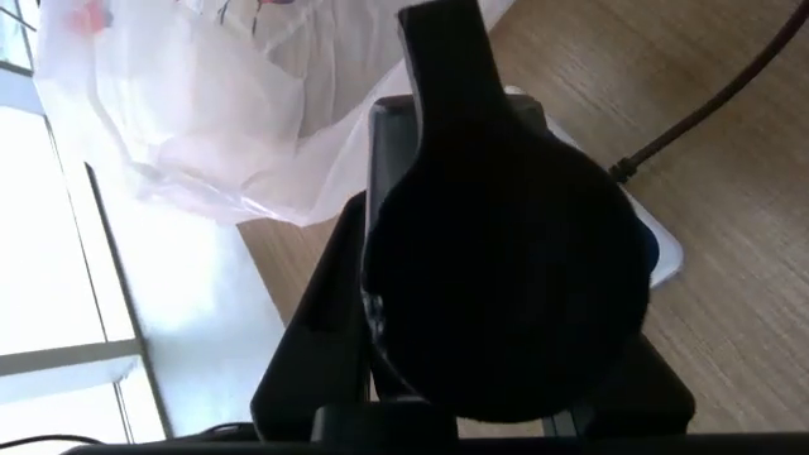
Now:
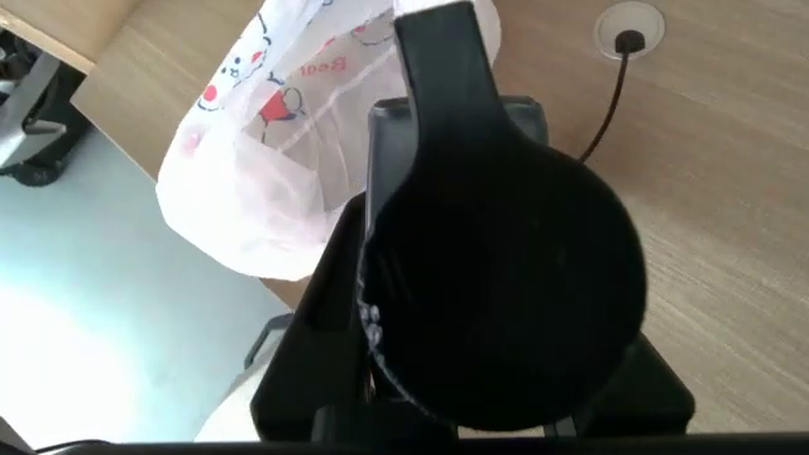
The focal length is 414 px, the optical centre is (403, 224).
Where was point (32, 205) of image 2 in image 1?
hidden
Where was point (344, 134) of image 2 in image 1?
[343, 29]
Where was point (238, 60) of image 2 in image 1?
out of view
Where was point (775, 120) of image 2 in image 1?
out of view
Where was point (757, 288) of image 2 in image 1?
out of view
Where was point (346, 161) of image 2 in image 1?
[337, 71]
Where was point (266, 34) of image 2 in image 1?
out of view
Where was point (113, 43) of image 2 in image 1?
out of view
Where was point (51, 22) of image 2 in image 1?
out of view
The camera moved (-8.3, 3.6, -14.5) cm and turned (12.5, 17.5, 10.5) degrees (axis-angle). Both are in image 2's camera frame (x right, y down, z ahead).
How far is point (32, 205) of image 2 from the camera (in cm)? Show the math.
Match in image 1: hidden, so can't triangulate
Depth: about 152.0 cm
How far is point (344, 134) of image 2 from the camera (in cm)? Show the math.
Match in image 1: (343, 29)
Lens distortion: small
Corrected for the turn = (343, 29) rotated by (-12.5, -17.5, -10.5) degrees = (185, 142)
Shift in x = 185 - 344 = -159 px
Pixels from centre = 185 - 403 = -218 px
Depth = (focal length * move right - pixels from centre * move ahead) / shift = (414 * (-8.3) - (-218) * (-14.5)) / (-159) = (-3436.2 - 3161) / (-159) = -6597.2 / (-159) = 41.5 cm
